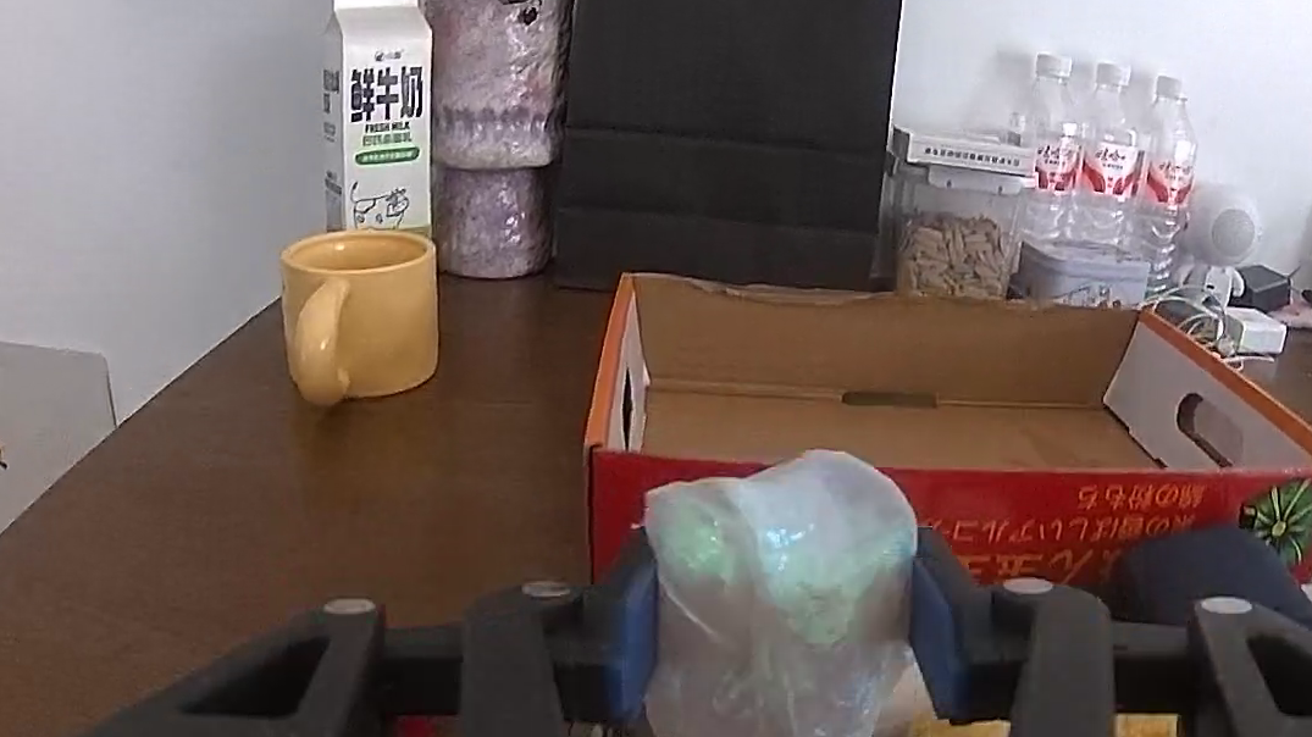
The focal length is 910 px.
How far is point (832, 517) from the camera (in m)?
0.136
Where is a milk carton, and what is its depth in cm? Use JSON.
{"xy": [371, 75], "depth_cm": 60.2}
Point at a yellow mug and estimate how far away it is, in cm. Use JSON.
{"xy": [358, 295], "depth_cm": 46.0}
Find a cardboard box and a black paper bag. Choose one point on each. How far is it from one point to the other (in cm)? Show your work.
Cardboard box: pixel (1050, 438), depth ≈ 52.6 cm
Black paper bag: pixel (731, 26), depth ≈ 67.8 cm
Gap in the image plane ≈ 35.9 cm
Depth gap = 67.8 - 52.6 = 15.2 cm
Total distance = √(gap in the image plane² + depth gap²) = √(35.9² + 15.2²) = 39.0 cm
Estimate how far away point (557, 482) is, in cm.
42.5
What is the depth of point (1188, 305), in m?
0.787
